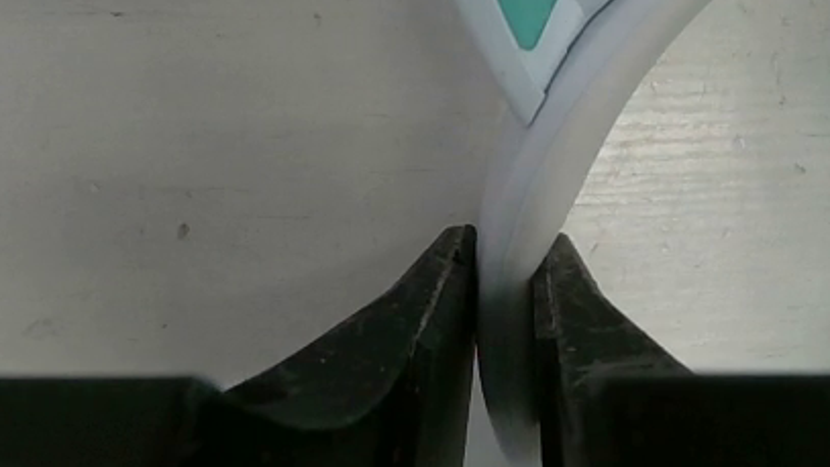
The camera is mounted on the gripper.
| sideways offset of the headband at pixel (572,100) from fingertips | 1cm right |
